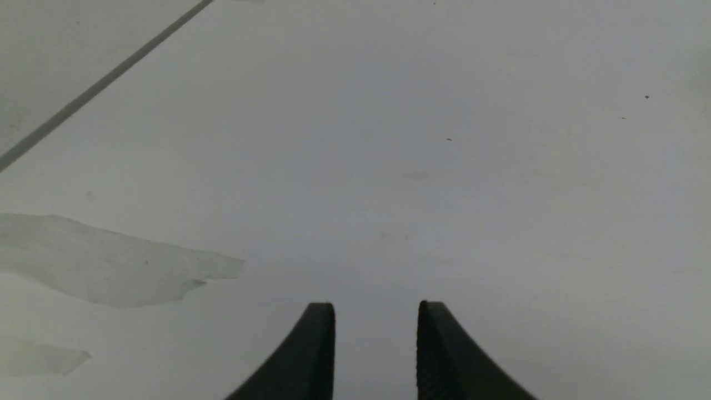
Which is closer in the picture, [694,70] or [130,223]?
[130,223]

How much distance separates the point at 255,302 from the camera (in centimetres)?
24.4

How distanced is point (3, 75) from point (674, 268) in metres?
0.471

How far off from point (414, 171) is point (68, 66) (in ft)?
0.927

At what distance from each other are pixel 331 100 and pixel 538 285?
0.660ft

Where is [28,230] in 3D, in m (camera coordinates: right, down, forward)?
(-0.177, 0.013, 0.271)

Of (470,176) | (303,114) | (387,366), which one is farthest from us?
(303,114)

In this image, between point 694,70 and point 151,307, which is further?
point 694,70

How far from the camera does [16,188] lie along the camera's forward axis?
11.55 inches

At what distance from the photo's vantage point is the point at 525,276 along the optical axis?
262 mm

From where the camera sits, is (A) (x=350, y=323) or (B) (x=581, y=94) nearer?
(A) (x=350, y=323)

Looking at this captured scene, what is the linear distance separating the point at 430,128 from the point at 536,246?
119 mm

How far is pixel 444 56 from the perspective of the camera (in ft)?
1.418

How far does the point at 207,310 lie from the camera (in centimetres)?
24.0

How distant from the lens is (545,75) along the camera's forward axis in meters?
0.417

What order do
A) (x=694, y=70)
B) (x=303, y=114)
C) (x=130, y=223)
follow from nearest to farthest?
(x=130, y=223) < (x=303, y=114) < (x=694, y=70)

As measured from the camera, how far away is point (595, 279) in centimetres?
26.3

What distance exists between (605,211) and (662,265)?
0.044m

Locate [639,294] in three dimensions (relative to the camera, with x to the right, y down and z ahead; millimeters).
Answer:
(143, 45, 257)

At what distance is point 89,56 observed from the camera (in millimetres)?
404

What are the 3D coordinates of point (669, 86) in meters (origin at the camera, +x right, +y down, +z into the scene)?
(0.255, -0.098, 0.412)

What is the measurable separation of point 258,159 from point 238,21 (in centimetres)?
20.2

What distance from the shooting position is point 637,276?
26.5 cm
